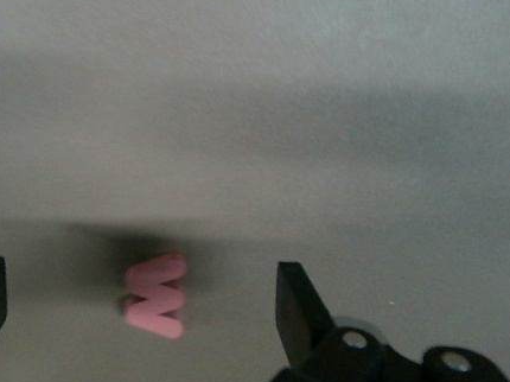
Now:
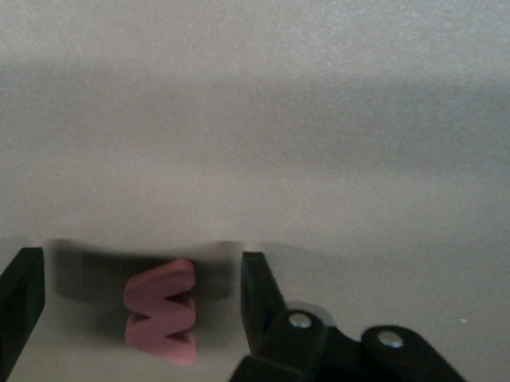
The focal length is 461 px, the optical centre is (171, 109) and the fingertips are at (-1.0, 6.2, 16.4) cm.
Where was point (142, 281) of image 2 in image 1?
[140, 269]
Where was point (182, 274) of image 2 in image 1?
[176, 265]
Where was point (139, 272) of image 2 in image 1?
[137, 262]
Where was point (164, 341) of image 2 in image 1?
[155, 317]
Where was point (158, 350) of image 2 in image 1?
[149, 325]
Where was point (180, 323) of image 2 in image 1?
[171, 304]
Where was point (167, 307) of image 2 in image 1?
[161, 291]
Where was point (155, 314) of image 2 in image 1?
[150, 296]
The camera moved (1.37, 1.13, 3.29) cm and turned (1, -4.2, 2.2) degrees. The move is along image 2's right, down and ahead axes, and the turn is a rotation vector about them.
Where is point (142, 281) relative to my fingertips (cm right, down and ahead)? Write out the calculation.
Same point in image 1: (140, 269)
Lens distortion: small
Without the rotation = (140, 269) rotated by (-1, 4.2, -2.2) degrees = (180, 278)
Parallax in x = 180 - 142 = 38 px
Pixels from centre = 180 - 171 = 9 px
Depth = (focal length · move right - pixels from centre · move ahead) / parallax = (461 · 1.37 - 9 · 3.29) / 38 = (631.57 - 29.61) / 38 = 601.96 / 38 = 15.8 cm
Right of the camera = (x - centre x) · depth / focal length = (142 - 171) · 15.8 / 461 = -1.0 cm
Down from the camera = (y - centre y) · depth / focal length = (281 - 109) · 15.8 / 461 = 5.9 cm
Offset = (right, down, depth) - fingertips = (-1.0, 5.9, 15.8) - (-1.0, 6.2, 16.4) = (0.0, -0.3, -0.6) cm
Between the fingers? yes
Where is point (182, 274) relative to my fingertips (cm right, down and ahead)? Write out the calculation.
Same point in image 1: (176, 265)
Lens distortion: small
Without the rotation = (176, 265) rotated by (-1, 4.2, -2.2) degrees = (216, 274)
Parallax in x = 216 - 182 = 34 px
Pixels from centre = 216 - 171 = 45 px
Depth = (focal length · move right - pixels from centre · move ahead) / parallax = (461 · 1.37 - 45 · 3.29) / 34 = (631.57 - 148.05) / 34 = 483.52 / 34 = 14.2 cm
Right of the camera = (x - centre x) · depth / focal length = (182 - 171) · 14.2 / 461 = 0.3 cm
Down from the camera = (y - centre y) · depth / focal length = (274 - 109) · 14.2 / 461 = 5.1 cm
Offset = (right, down, depth) - fingertips = (0.3, 5.1, 14.2) - (-1.0, 6.2, 16.4) = (1.3, -1.1, -2.2) cm
Between the fingers? maybe
